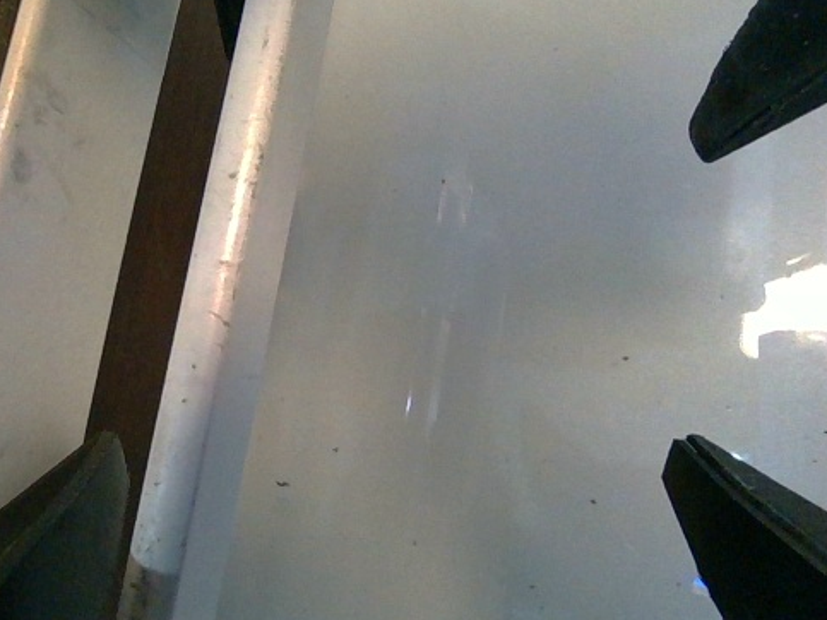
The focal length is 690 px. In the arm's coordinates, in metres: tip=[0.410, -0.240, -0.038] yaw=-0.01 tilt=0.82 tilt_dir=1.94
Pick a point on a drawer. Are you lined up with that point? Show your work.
Drawer: at (33, 242)
Where the gripper would land if it went straight down: (499, 470)
Gap right in the image ≈ -0.037 m
Gap up in the image ≈ 0.027 m
Image right, in the arm's axes = (cos(yaw), sin(yaw)) = (cos(-0.01), sin(-0.01)) = (1.000, -0.010)
Image up, in the arm's axes = (-sin(yaw), cos(yaw)) = (0.010, 1.000)
Move = gap right * image right + gap up * image up = -0.037 * (1.000, -0.010) + 0.027 * (0.010, 1.000) = (-0.037, 0.027) m
Goal = tip + move = (0.410, -0.240) + (-0.037, 0.027) = (0.373, -0.213) m
Length of the move = sqrt((-0.037)^2 + 0.027^2) = 0.046 m
Lined up (within 0.02 m)? 0.046 >= 0.02, so no
